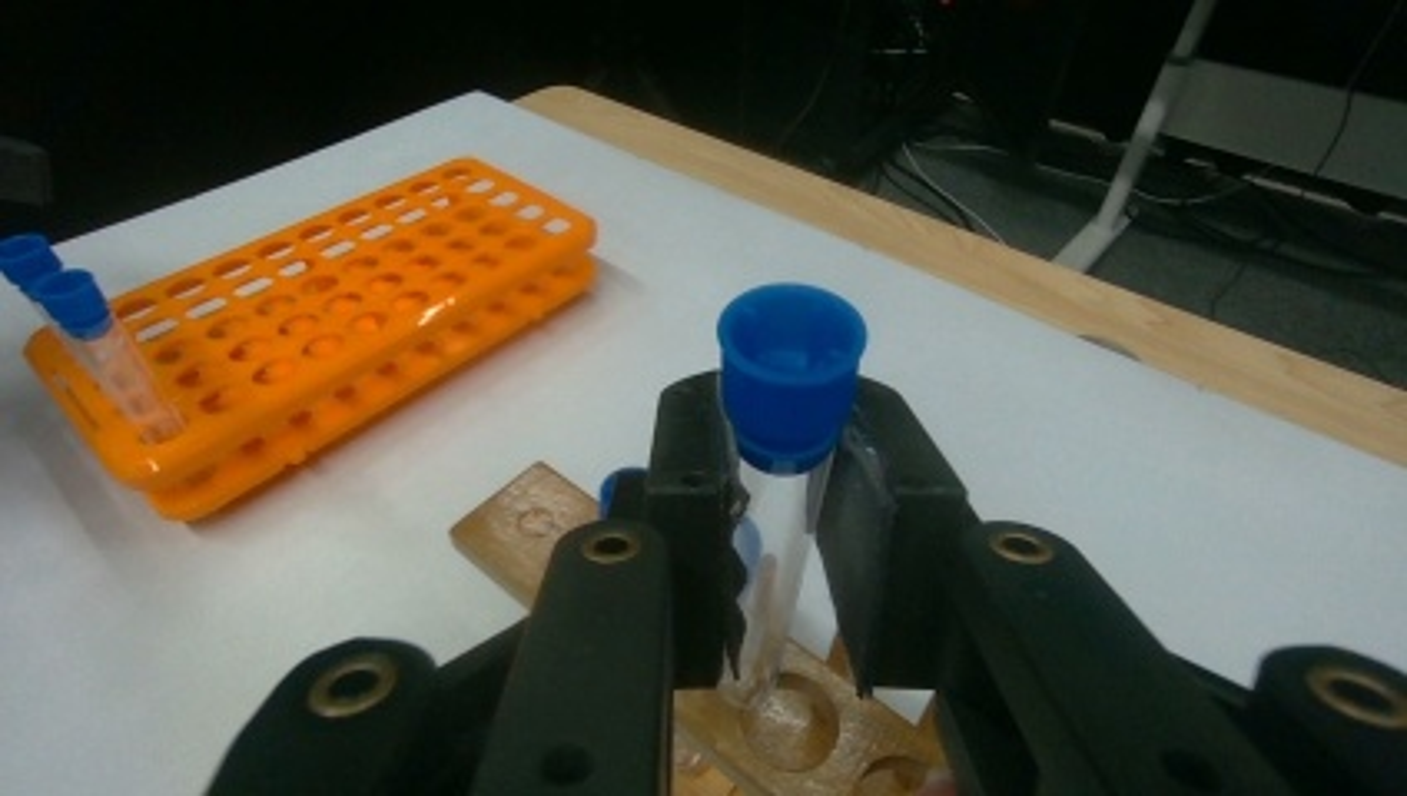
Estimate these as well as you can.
Input: Give me the direct distance from the blue cap at (788, 323) to the orange rack at (296, 333).
A: 0.323m
B: 0.214m
C: 0.142m
D: 0.489m
Output: A
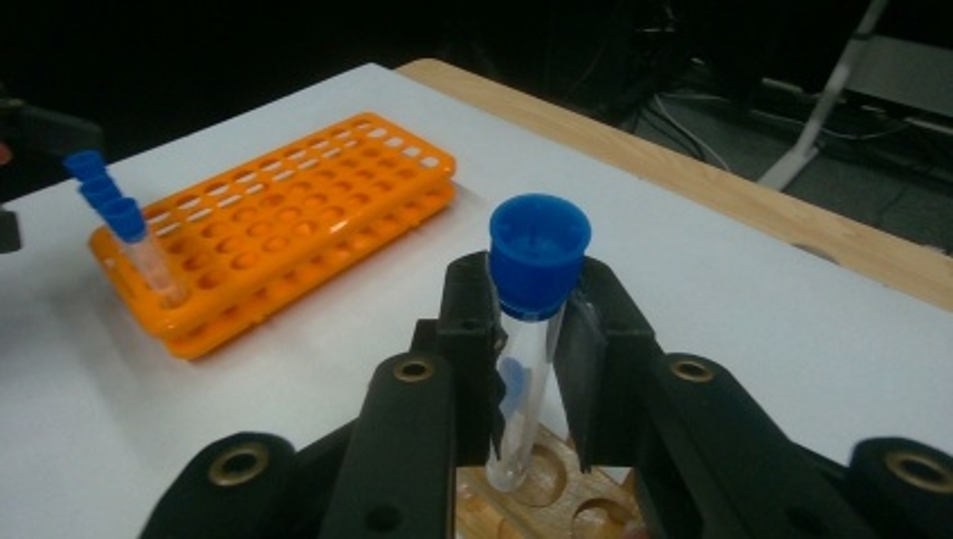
Input: Give me the direct distance from the blue-capped test tube at (540, 232) to the orange rack at (268, 227).
A: 0.309m
B: 0.144m
Output: A
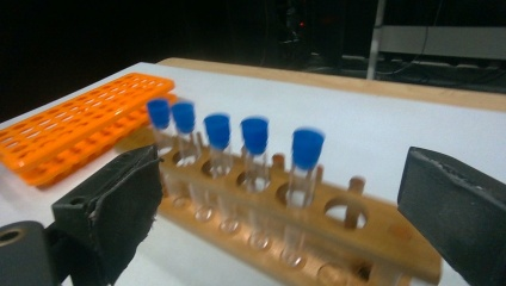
Input: Give me the direct distance from the test tube at (308, 137) to the blue cap at (253, 124).
A: 0.033m
B: 0.020m
Output: A
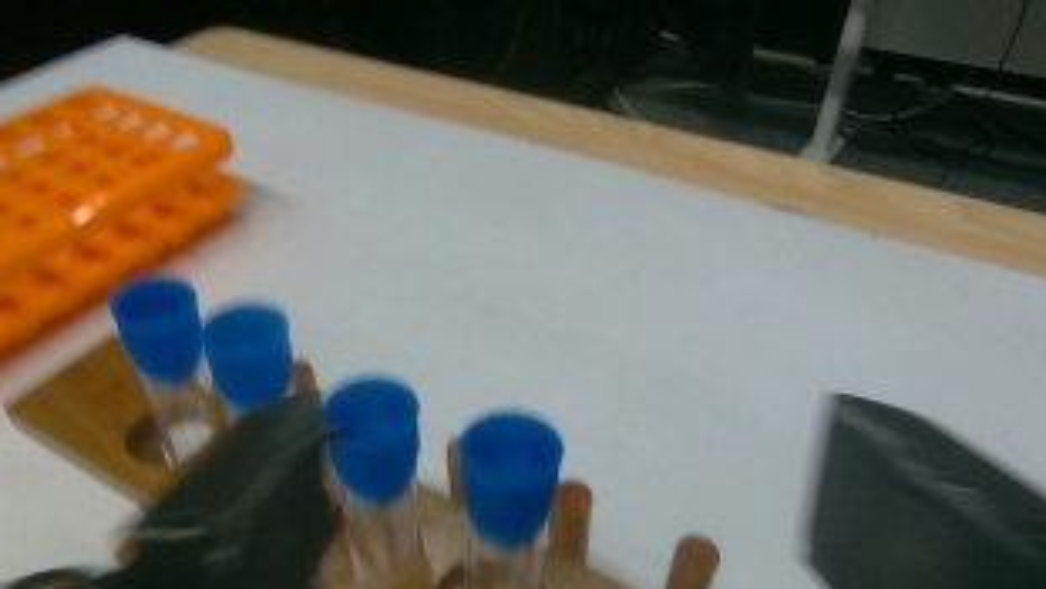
Input: Give me the direct distance from the blue-capped test tube at (247, 328) to the blue cap at (509, 445).
A: 0.042m
B: 0.029m
C: 0.059m
Output: C
